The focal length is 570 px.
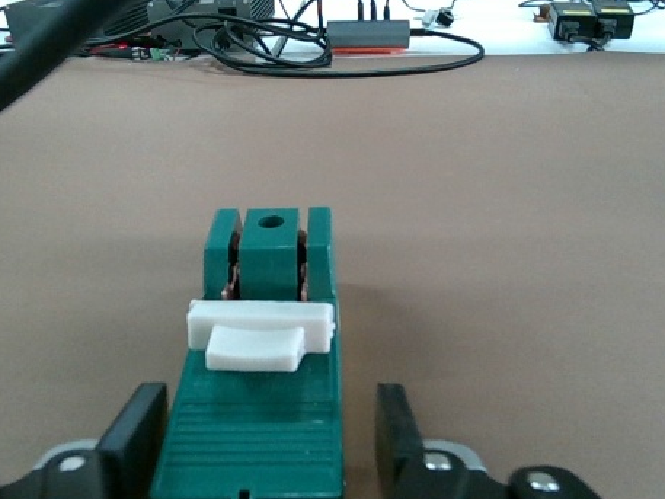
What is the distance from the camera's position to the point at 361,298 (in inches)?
9.17

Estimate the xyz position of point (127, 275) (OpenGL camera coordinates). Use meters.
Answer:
(-0.092, -0.012, -0.251)

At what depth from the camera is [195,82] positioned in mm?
521

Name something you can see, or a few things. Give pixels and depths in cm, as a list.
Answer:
- load switch (258,377): 15.2 cm

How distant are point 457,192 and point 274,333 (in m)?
0.197

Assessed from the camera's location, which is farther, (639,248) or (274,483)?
(639,248)

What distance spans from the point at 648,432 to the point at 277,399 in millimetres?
114

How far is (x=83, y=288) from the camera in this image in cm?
24.2

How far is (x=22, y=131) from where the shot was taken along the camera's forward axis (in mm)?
415

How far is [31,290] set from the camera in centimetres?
24.1

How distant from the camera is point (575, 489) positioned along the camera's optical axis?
0.108 metres

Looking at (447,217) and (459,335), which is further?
(447,217)

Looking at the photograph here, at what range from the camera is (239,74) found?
0.539 m

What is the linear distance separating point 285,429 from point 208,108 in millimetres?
366

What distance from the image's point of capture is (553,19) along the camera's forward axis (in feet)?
2.369

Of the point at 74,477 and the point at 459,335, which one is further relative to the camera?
the point at 459,335

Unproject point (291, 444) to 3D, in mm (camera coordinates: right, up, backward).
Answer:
(-10, -46, -135)

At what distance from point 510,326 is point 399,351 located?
0.147 ft
